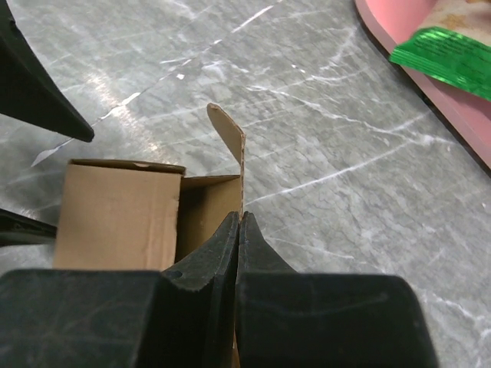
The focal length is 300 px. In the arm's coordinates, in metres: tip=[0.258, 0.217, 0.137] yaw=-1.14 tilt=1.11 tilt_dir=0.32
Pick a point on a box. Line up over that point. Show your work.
Box: at (133, 215)
Where the gripper would land: (216, 233)
Gap right in the image ≈ -0.055 m
Gap up in the image ≈ 0.003 m
Image right, in the arm's axes = (cos(yaw), sin(yaw)) = (cos(-1.14), sin(-1.14)) = (0.418, -0.909)
Image up, in the arm's axes = (-sin(yaw), cos(yaw)) = (0.909, 0.418)
Move = gap right × image right + gap up × image up = -0.055 × (0.418, -0.909) + 0.003 × (0.909, 0.418) = (-0.020, 0.051) m
Target = tip + move = (0.258, 0.217) + (-0.020, 0.051) = (0.238, 0.268) m
Length of the move = √((-0.020)² + 0.051²) = 0.055 m
Lined up before moving (within 0.02 m)? 0.055 ≥ 0.02, so no
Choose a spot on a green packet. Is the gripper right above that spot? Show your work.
Green packet: at (454, 57)
Where the gripper would land: (216, 233)
Gap right in the image ≈ 0.225 m
Gap up in the image ≈ 0.171 m
Image right, in the arm's axes = (cos(yaw), sin(yaw)) = (cos(-1.14), sin(-1.14)) = (0.418, -0.909)
Image up, in the arm's axes = (-sin(yaw), cos(yaw)) = (0.909, 0.418)
Move = gap right × image right + gap up × image up = 0.225 × (0.418, -0.909) + 0.171 × (0.909, 0.418) = (0.249, -0.133) m
Target = tip + move = (0.258, 0.217) + (0.249, -0.133) = (0.507, 0.084) m
Length of the move = √(0.249² + (-0.133)²) = 0.282 m
Lined up (within 0.02 m)? 0.282 ≥ 0.02, so no
